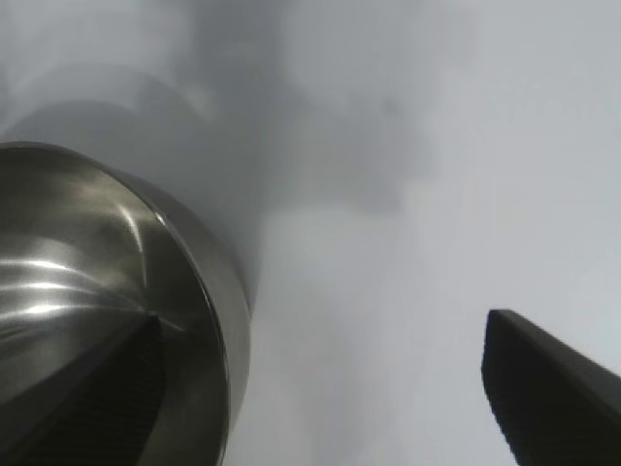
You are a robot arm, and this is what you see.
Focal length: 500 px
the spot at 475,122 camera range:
29.1 cm
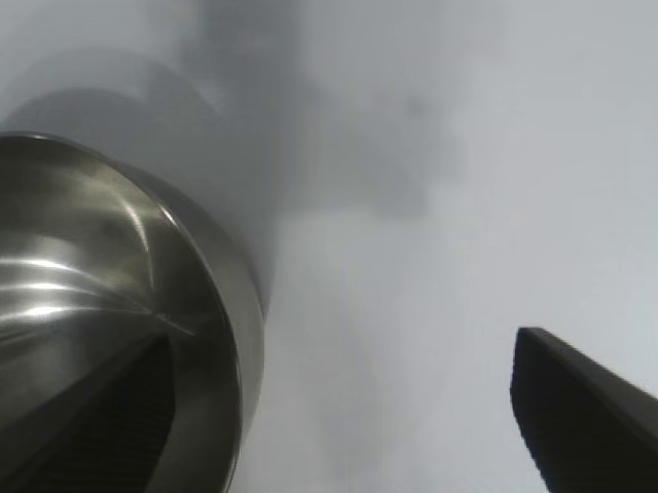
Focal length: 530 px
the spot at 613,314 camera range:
25.8 cm
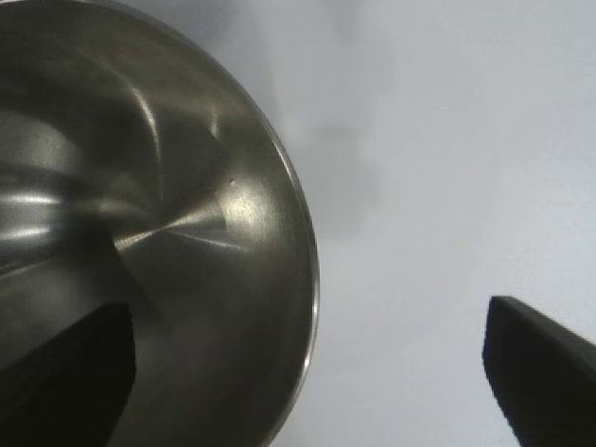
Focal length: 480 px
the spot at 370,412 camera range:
28.0 cm
